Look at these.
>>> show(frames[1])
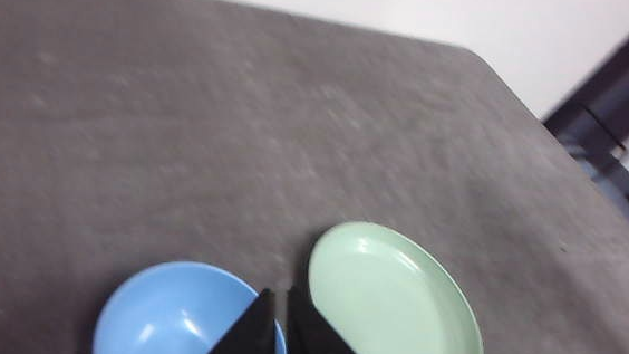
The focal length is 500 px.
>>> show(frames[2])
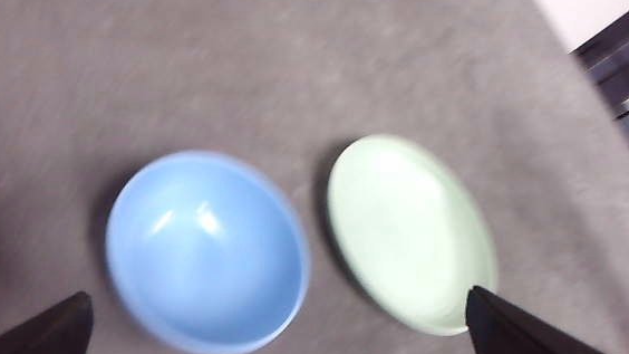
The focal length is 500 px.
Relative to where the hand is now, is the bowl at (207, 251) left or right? Left.
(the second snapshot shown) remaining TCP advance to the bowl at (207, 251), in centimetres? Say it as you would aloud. Twenty-three centimetres.
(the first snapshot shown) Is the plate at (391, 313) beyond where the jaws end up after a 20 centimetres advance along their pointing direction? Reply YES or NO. YES.
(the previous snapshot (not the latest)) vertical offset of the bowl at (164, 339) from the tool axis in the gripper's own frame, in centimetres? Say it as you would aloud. Eighteen centimetres down.
